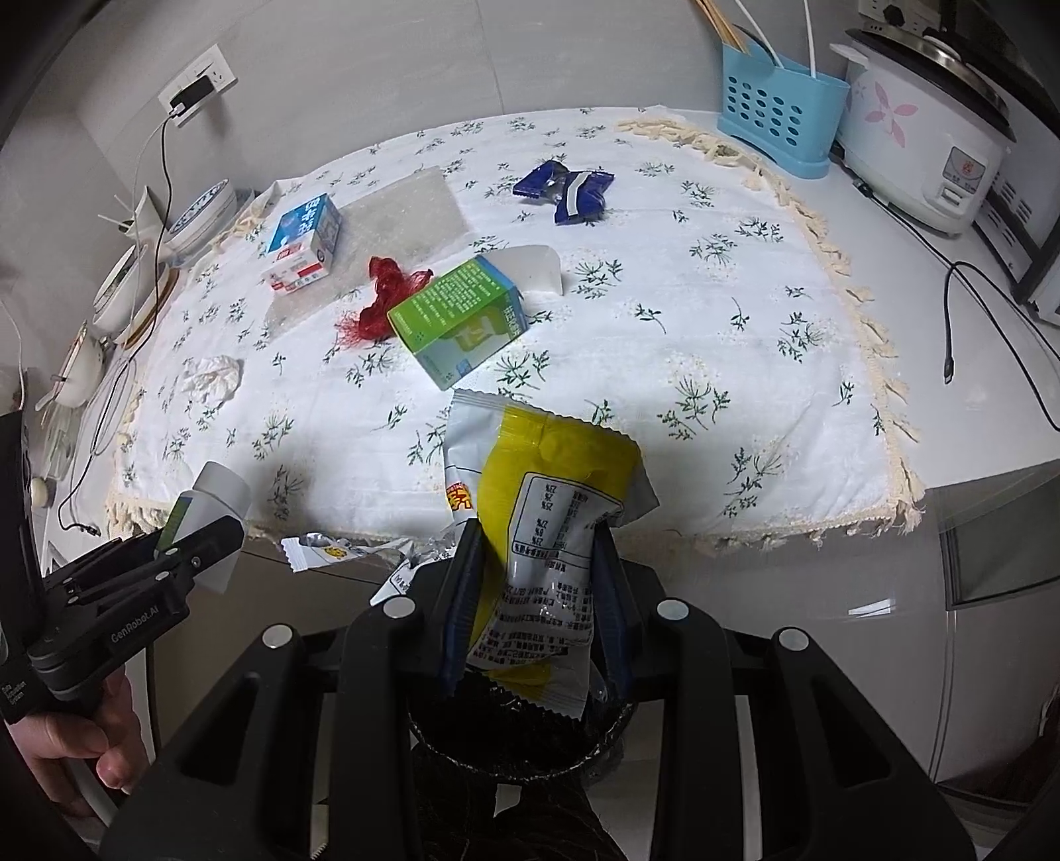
Question: the green box seen at (465, 315) how wide
Use a full sentence.
Answer: For the green box seen at (465, 315), the width is 2.9in.

